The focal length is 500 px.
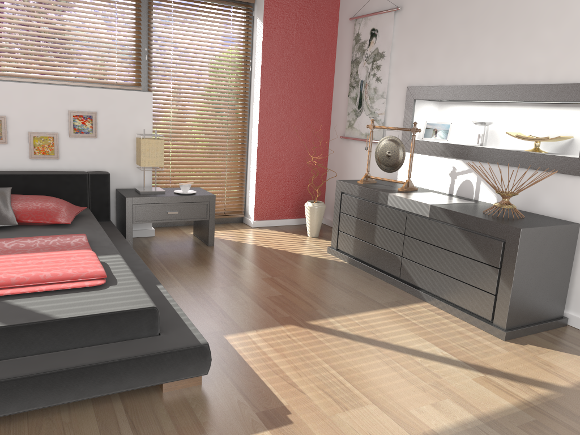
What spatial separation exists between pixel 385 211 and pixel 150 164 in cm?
182

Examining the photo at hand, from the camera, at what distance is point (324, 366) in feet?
7.44

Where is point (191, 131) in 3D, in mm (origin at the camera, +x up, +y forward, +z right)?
(782, 4578, -896)

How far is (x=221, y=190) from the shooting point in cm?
489

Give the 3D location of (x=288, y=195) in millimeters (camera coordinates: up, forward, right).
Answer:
(222, 4991, -14)

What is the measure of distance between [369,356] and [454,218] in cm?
104

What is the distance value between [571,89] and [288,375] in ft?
7.36

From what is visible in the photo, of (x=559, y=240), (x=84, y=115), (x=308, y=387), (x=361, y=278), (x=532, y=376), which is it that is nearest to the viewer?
(x=308, y=387)

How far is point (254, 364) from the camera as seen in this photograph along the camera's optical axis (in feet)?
7.38

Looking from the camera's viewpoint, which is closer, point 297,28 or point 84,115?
point 84,115

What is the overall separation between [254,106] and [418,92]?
1.56 meters

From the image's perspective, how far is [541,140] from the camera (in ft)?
10.2

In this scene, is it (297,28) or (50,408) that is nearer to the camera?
(50,408)

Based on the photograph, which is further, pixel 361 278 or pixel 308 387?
pixel 361 278

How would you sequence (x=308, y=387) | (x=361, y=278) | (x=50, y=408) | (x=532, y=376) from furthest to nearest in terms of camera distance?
(x=361, y=278), (x=532, y=376), (x=308, y=387), (x=50, y=408)

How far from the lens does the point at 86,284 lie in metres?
2.18

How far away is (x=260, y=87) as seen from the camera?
4611mm

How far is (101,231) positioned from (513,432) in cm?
249

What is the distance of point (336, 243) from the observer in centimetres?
405

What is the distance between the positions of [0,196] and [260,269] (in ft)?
5.70

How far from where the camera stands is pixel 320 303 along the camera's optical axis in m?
3.02

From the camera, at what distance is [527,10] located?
122 inches

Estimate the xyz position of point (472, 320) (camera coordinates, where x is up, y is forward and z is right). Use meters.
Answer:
(-0.58, 2.84, 1.03)
